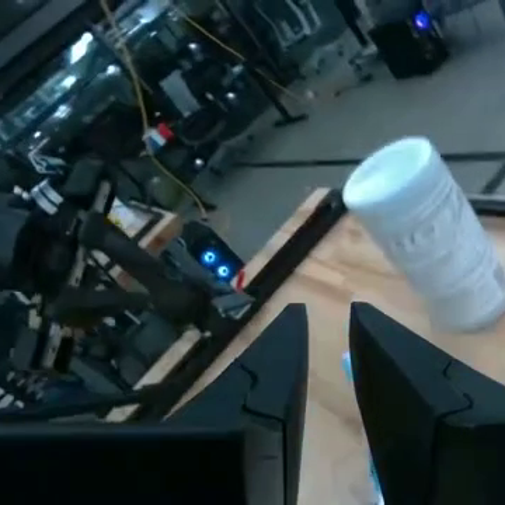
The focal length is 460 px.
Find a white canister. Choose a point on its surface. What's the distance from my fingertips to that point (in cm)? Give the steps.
Where the fingertips would meet: pixel (336, 326), depth ~ 10.9 cm
White canister: pixel (404, 198), depth ~ 43.8 cm
Ahead = object depth - fingertip depth = 43.8 - 10.9 = 32.9 cm
Right of the fingertips ~ 9.7 cm
Down from the fingertips ~ -6.6 cm
Total distance = sqrt(ahead**2 + right**2 + down**2) = sqrt(32.9**2 + 9.7**2 + (-6.6)**2) = 34.9 cm
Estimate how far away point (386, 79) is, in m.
3.977
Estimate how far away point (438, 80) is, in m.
3.283
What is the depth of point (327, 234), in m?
0.916
